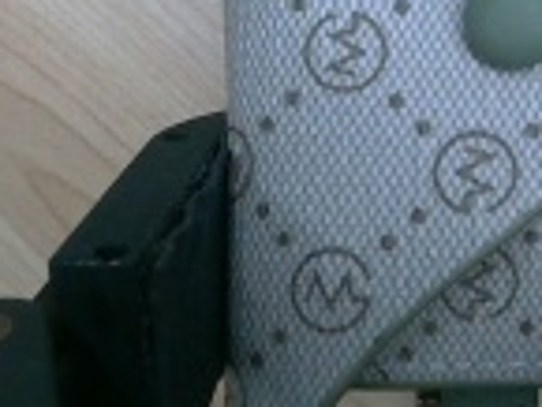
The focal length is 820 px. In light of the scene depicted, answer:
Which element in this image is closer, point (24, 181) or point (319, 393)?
point (319, 393)

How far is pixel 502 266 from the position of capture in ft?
0.274

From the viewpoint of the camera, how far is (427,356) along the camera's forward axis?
0.281 feet

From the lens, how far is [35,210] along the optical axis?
0.637ft

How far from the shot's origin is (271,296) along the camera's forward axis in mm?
89

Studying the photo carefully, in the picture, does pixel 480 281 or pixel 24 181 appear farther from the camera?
pixel 24 181

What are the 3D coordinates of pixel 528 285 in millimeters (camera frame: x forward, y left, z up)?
(83, -27, -9)

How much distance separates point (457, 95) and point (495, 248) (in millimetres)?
16

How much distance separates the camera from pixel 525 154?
0.264 ft

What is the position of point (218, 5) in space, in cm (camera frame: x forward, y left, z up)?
(19.4, 1.2, 4.7)

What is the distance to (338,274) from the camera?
0.283ft

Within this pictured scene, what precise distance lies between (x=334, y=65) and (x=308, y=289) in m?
0.024

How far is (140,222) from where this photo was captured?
76mm

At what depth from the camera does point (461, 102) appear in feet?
0.266

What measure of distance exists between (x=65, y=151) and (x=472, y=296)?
13.0cm

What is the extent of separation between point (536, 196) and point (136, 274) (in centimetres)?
4.0

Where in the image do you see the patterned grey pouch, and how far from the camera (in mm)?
(484, 42), 79 mm

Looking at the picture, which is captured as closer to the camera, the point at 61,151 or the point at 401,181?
the point at 401,181
